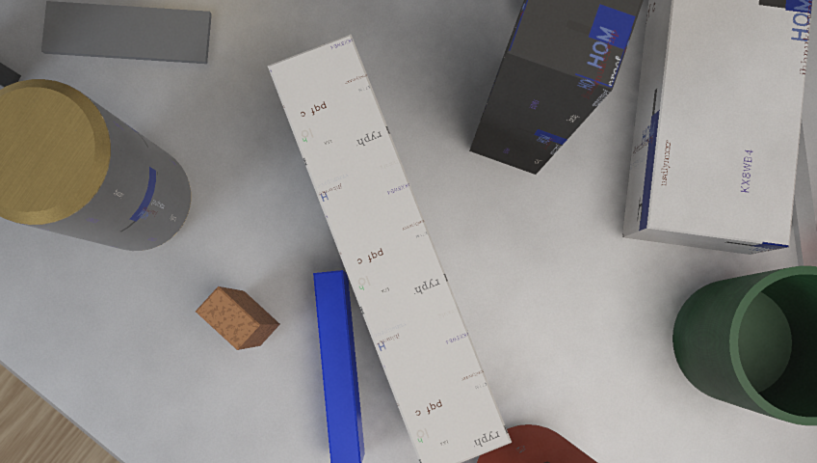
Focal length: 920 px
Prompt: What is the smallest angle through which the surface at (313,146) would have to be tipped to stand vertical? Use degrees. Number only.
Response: 90

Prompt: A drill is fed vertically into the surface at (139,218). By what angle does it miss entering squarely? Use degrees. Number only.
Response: 90

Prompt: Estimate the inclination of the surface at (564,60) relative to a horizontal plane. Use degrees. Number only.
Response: 0

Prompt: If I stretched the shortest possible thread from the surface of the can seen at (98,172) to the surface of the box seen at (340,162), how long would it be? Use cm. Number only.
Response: 6.1

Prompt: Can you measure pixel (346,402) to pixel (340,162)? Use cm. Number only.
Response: 12.1

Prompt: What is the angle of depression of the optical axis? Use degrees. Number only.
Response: 84

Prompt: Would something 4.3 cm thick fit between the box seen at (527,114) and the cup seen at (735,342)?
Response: yes

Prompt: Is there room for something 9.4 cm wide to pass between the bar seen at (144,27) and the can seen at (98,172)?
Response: no

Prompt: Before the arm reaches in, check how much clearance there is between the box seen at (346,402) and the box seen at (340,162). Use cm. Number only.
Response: 0.4

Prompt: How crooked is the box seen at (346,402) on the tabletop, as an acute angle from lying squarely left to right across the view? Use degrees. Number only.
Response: 84

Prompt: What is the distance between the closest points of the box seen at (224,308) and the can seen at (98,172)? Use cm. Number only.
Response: 4.3

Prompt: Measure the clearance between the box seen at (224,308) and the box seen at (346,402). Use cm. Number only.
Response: 2.2

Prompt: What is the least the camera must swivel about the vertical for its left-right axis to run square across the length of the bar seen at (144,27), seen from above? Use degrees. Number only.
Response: 89

